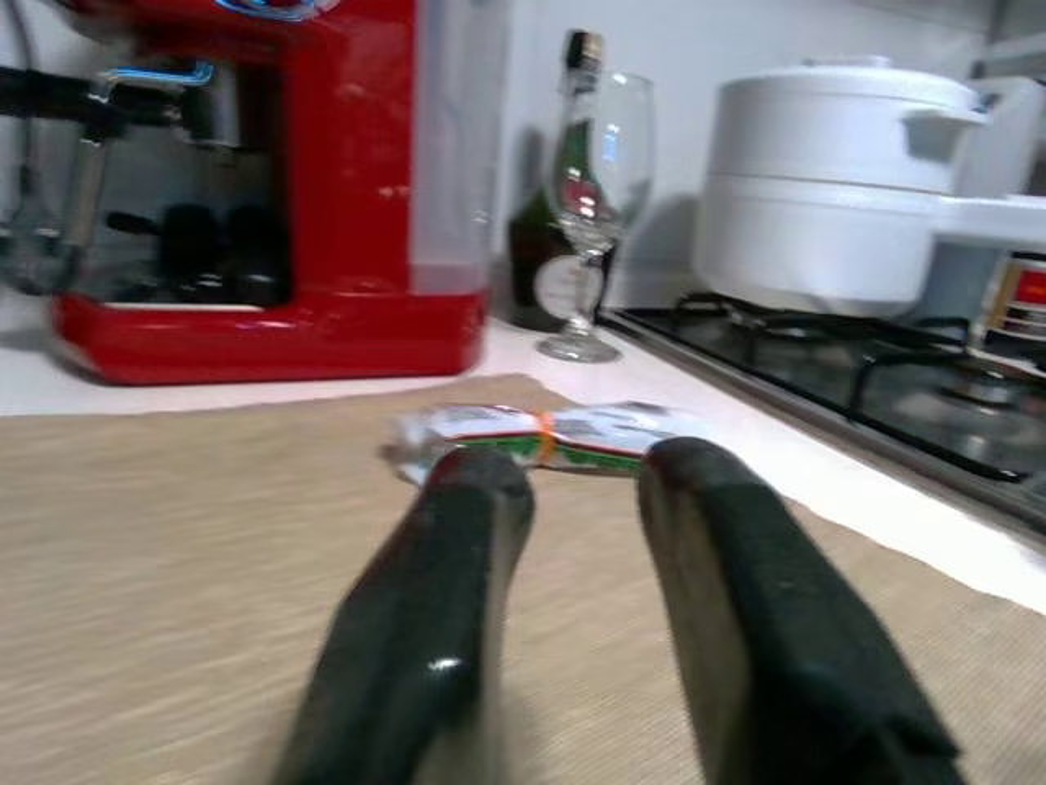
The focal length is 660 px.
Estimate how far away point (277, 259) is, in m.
0.40
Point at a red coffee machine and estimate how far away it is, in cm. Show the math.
Position in the image: (368, 98)
Opposite edges: (69, 192), (491, 192)
Span in the image = 491 - 69 = 422 px
Physical span ~ 23.0 cm
Distance = focal length * physical span / span in the image = 660 * 23.0 / 422 = 36.0 cm
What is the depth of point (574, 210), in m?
0.49
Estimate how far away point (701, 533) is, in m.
0.07
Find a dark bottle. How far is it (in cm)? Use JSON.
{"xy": [543, 260], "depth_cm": 54.5}
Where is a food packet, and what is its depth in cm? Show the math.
Position in the image: (605, 440)
Opposite edges: (392, 447), (704, 430)
Span in the image = sqrt((704 - 392)**2 + (447 - 430)**2) = 312 px
Physical span ~ 14.0 cm
Distance = focal length * physical span / span in the image = 660 * 14.0 / 312 = 29.6 cm
